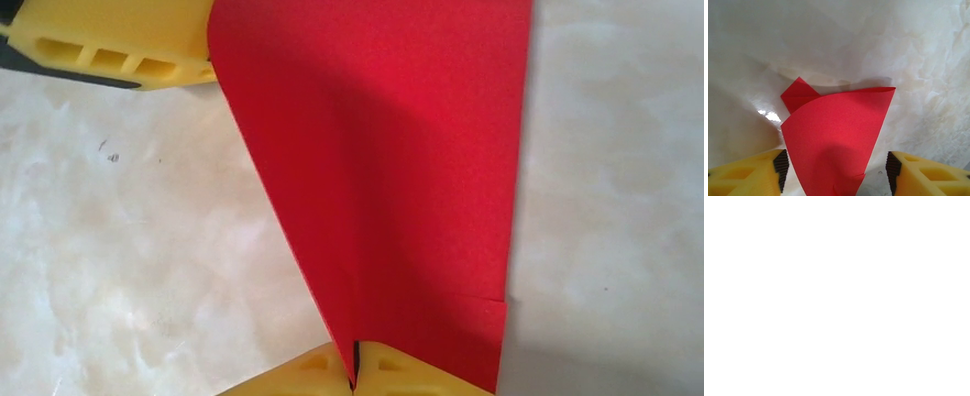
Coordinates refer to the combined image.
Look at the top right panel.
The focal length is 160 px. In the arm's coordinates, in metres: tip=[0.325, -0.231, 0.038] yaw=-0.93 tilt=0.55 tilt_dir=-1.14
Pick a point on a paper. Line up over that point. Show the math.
Paper: at (835, 134)
Where the gripper would land: (824, 139)
Error right in the image: about 0.008 m
Error up in the image: about -0.001 m
Image right, in the arm's axes = (cos(yaw), sin(yaw)) = (cos(-0.93), sin(-0.93)) = (0.598, -0.802)
Image up, in the arm's axes = (-sin(yaw), cos(yaw)) = (0.802, 0.598)
Move = error right * image right + error up * image up = 0.008 * (0.598, -0.802) + (-0.001) * (0.802, 0.598) = (0.004, -0.007) m
Goal = tip + move = (0.325, -0.231) + (0.004, -0.007) = (0.329, -0.238) m
Distance to move = sqrt(0.004^2 + (-0.007)^2) = 0.008 m
Lined up to begin with (within 0.02 m)? 0.008 < 0.02, so yes
